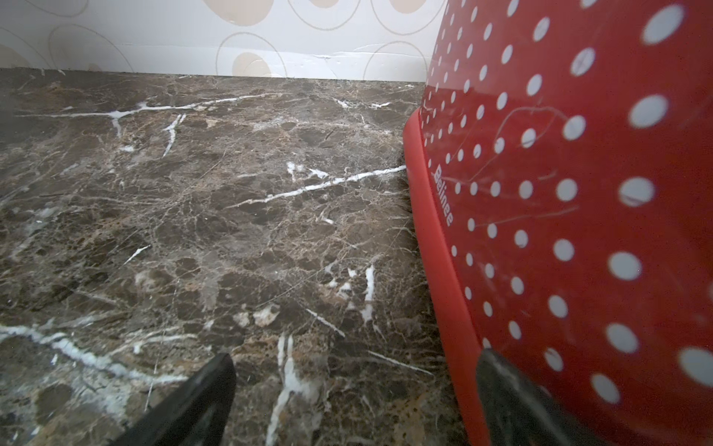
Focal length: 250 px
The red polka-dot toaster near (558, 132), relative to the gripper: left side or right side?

Right.

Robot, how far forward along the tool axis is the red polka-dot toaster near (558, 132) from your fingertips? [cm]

Approx. 2 centimeters.

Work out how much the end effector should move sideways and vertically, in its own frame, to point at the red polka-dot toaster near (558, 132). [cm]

Right by 6 centimeters, up by 8 centimeters.

